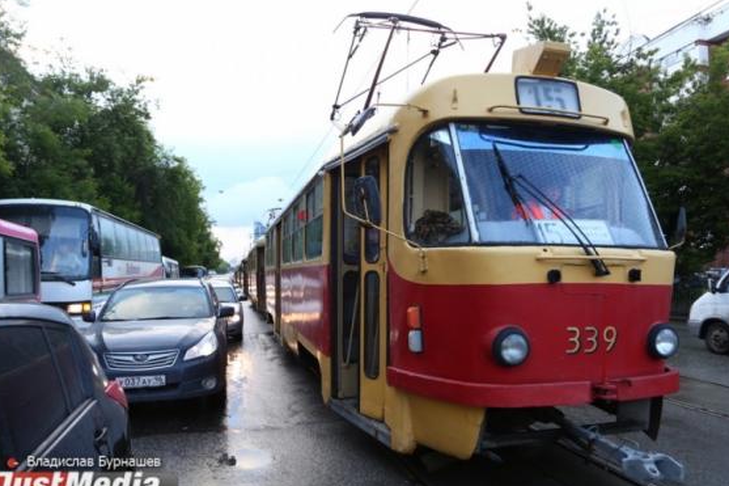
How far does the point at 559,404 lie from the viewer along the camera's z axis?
412 centimetres

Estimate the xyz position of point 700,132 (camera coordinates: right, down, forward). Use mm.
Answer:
(9558, -3123, 18413)

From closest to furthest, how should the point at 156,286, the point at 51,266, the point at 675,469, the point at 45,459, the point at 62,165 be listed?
the point at 45,459 < the point at 675,469 < the point at 156,286 < the point at 51,266 < the point at 62,165

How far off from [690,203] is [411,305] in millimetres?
17255

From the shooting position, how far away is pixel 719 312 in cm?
1270

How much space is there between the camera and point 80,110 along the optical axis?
2594cm

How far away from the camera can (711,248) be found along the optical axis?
774 inches

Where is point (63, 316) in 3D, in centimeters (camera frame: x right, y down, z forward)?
(-153, 37, 327)

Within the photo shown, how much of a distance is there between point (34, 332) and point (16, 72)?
21.4 m

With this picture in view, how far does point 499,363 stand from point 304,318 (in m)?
4.76

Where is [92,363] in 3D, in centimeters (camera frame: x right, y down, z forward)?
(-147, 65, 346)

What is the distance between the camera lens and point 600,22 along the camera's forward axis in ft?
72.4

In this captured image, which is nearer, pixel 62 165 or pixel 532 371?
pixel 532 371

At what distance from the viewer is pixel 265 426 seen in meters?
7.10

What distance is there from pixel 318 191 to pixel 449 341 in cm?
381

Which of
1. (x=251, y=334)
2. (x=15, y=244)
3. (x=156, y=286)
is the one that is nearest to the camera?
(x=156, y=286)

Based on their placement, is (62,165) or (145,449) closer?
(145,449)

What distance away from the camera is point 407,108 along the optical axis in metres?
4.92

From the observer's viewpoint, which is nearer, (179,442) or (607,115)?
(607,115)

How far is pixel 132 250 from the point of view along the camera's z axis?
72.5ft

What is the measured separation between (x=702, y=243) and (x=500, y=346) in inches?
721

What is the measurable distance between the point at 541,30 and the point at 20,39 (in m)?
17.1

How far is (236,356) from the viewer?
511 inches
